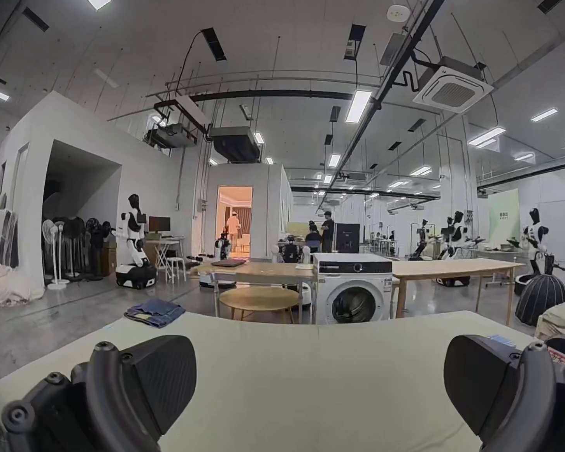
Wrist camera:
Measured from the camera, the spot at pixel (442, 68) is 191 cm away.
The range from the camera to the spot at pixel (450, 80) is 203 cm.
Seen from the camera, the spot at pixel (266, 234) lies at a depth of 648 cm.
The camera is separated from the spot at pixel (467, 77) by 185 cm.
